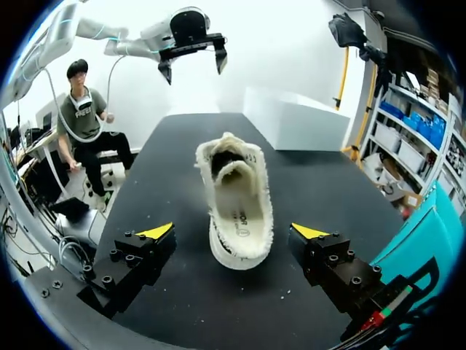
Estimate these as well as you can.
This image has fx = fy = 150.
Do you know how wide the shoe located at 248,222 is? Answer in a sentence.
Answer:
The width of the shoe located at 248,222 is 73 mm.
Along the viewing direction, how far away is the shoe located at 248,222? Answer in a sentence.
Answer:
The shoe located at 248,222 lies at roughly 196 mm from the camera.
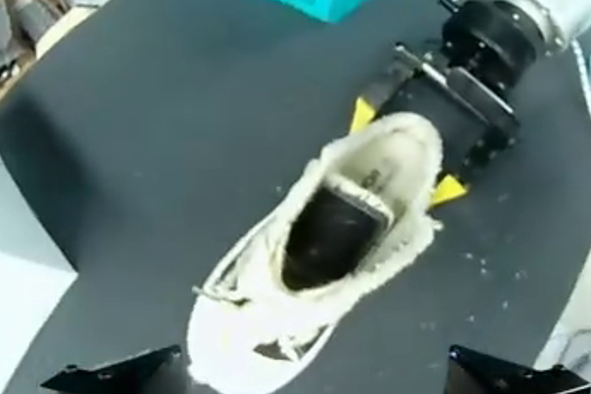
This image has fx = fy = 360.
Along the viewing direction, how far away is the shoe located at 350,225? Answer in a sentence.
Answer:
The shoe located at 350,225 lies at roughly 224 mm from the camera.
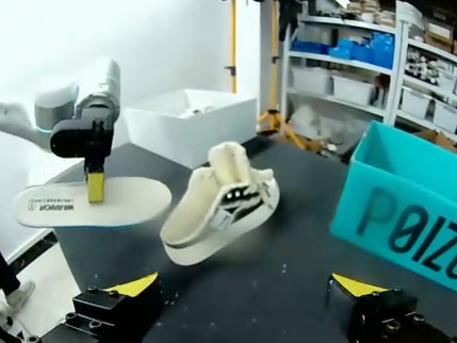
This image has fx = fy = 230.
Along the viewing direction, how far away is the teal shoebox located at 418,206? Answer in a sentence.
Answer:
The teal shoebox located at 418,206 lies at roughly 264 mm from the camera.
